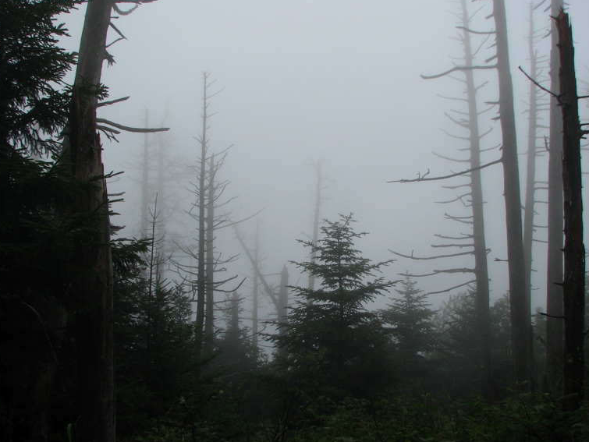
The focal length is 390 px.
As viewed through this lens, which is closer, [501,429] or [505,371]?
[501,429]

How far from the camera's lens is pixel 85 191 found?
179 inches

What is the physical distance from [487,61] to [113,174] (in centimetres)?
985

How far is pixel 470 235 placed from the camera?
49.5 ft

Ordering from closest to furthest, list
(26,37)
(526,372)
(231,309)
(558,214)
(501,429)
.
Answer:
(501,429) → (26,37) → (526,372) → (558,214) → (231,309)

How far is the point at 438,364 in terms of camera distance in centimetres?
1474

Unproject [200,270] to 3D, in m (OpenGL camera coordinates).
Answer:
(-3.59, -1.92, -14.86)

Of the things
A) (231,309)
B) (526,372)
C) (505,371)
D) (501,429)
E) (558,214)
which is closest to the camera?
(501,429)

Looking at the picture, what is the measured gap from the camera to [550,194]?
1087 centimetres

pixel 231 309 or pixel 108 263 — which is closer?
pixel 108 263

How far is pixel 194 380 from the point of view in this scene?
666cm

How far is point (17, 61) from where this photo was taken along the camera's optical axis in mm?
4771

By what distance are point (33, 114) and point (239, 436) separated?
567 centimetres

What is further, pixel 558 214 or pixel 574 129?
pixel 558 214

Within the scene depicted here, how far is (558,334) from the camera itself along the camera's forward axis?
10.2m

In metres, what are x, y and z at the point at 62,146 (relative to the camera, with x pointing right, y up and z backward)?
(-3.61, 1.15, -6.03)

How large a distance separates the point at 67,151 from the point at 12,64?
4.35 feet

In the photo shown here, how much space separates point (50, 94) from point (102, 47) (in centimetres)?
210

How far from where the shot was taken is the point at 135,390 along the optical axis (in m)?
5.49

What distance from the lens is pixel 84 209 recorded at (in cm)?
459

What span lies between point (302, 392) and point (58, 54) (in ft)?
21.5

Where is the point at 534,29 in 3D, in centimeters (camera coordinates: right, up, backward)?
(1323, 1056, -2093)

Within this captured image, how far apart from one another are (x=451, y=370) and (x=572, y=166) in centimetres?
1253
